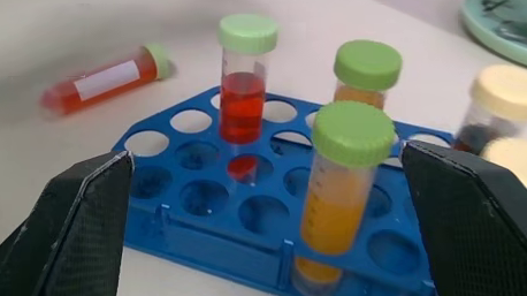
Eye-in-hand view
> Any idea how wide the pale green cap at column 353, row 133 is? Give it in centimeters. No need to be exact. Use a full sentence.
To fit around the pale green cap at column 353, row 133, the fingers should spread 3cm.
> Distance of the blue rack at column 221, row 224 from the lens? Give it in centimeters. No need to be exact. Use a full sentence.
From where the picture was taken, the blue rack at column 221, row 224 is about 24cm away.
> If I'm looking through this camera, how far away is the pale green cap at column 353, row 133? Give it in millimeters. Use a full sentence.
The camera is separated from the pale green cap at column 353, row 133 by 184mm.
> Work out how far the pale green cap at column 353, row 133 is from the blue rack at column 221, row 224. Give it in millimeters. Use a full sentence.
Measured point to point, the pale green cap at column 353, row 133 and the blue rack at column 221, row 224 are 89mm apart.
